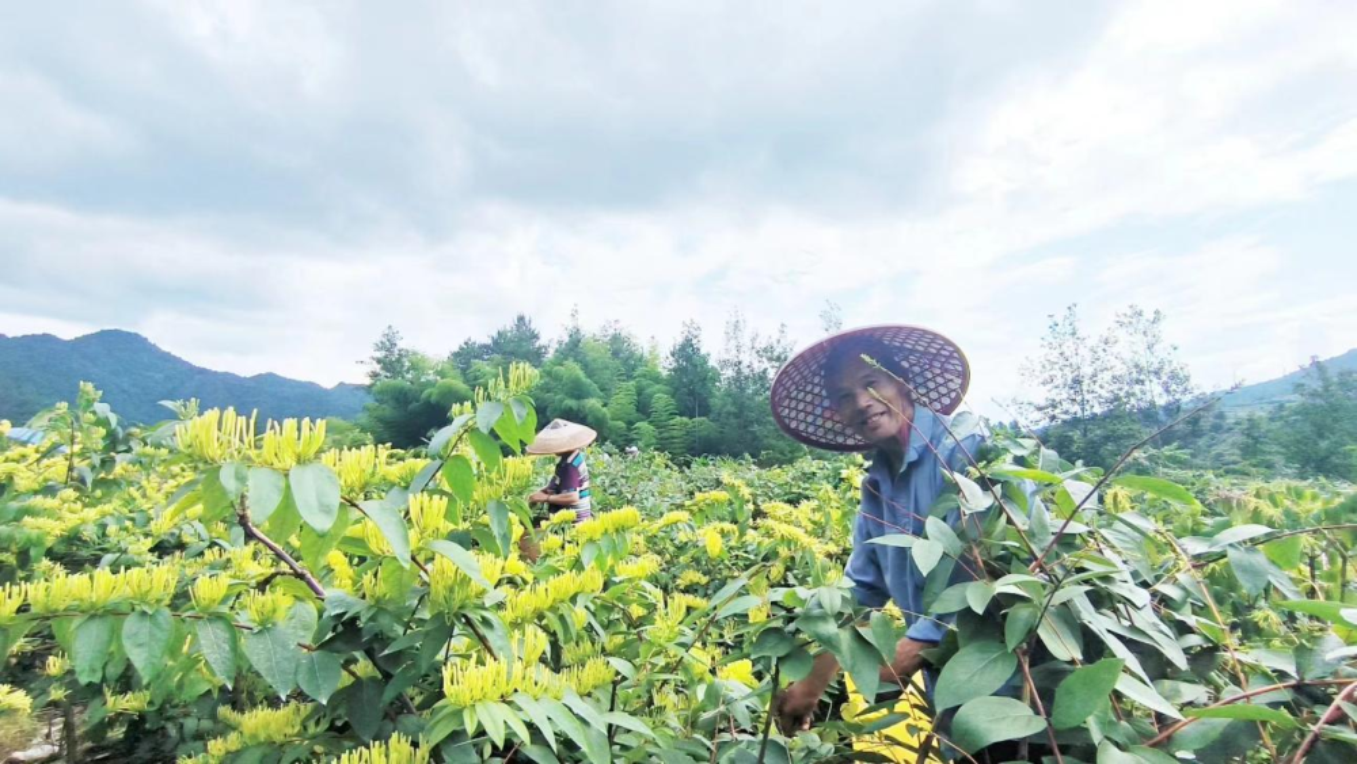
> At what distance from the camera does the woven bamboo hat at 907,357 appear? I need it in feet.
5.6
> Looking at this photo, is the person bending in field at 563,475 or the farmer in blue shirt at 894,475 farther from where the picture was taken?
person bending in field
> Estimate depth: the blue long-sleeve shirt at 905,517. I need it in feet.
5.4
> What is the depth value of the point at 641,605? I need it in feet.
4.5
> what's the real distance the blue long-sleeve shirt at 905,517 to the farmer in blue shirt at 894,475
I need it in feet.
0.4
> How far is it from the woven bamboo hat at 907,357 over to the point at 49,611? I need it in feet.
5.0
> how much further back is the point at 22,543 compared to the point at 49,611
I need it in feet.
3.5
> What is the depth value of the point at 985,527? I need it in feet.
3.3
